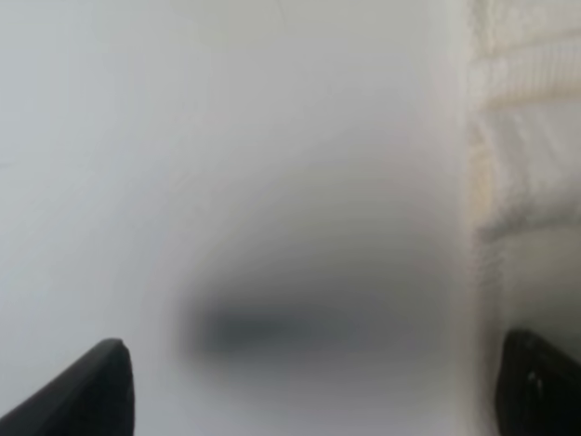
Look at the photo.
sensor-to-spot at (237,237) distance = 0.122 meters
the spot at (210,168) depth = 0.118 meters
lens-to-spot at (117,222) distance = 0.122 meters
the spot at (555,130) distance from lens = 0.111 meters
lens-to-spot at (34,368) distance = 0.135 meters
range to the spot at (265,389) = 0.134 meters
